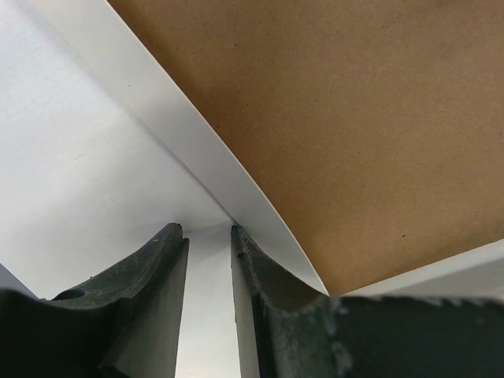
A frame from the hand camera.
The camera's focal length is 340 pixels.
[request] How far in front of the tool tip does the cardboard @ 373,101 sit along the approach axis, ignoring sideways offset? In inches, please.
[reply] 0.7 in
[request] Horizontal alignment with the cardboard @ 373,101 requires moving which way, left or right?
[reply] Right
